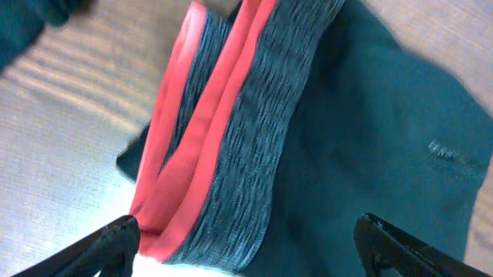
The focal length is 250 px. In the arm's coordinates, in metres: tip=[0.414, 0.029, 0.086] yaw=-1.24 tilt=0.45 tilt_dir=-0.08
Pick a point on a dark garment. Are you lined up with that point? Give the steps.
Dark garment: at (25, 14)
Going straight down, the gripper lands at: (223, 177)
Error right in the image ≈ -0.120 m
Error up in the image ≈ 0.105 m
Image right, in the arm's axes = (cos(yaw), sin(yaw)) = (cos(-1.24), sin(-1.24)) = (0.325, -0.946)
Image up, in the arm's axes = (-sin(yaw), cos(yaw)) = (0.946, 0.325)
Move = error right × image right + error up × image up = -0.120 × (0.325, -0.946) + 0.105 × (0.946, 0.325) = (0.060, 0.148) m
Target = tip + move = (0.414, 0.029) + (0.060, 0.148) = (0.474, 0.177) m
Length of the move = √(0.060² + 0.148²) = 0.160 m
Lined up (within 0.02 m)? 0.160 ≥ 0.02, so no
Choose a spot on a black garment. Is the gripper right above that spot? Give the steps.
Black garment: at (387, 150)
Going straight down, the gripper lands at: (223, 177)
Error right in the image ≈ 0.139 m
Error up in the image ≈ 0.019 m
Image right, in the arm's axes = (cos(yaw), sin(yaw)) = (cos(-1.24), sin(-1.24)) = (0.325, -0.946)
Image up, in the arm's axes = (-sin(yaw), cos(yaw)) = (0.946, 0.325)
Move = error right × image right + error up × image up = 0.139 × (0.325, -0.946) + 0.019 × (0.946, 0.325) = (0.063, -0.125) m
Target = tip + move = (0.414, 0.029) + (0.063, -0.125) = (0.477, -0.096) m
Length of the move = √(0.063² + (-0.125)²) = 0.140 m
Lined up (within 0.02 m)? 0.140 ≥ 0.02, so no
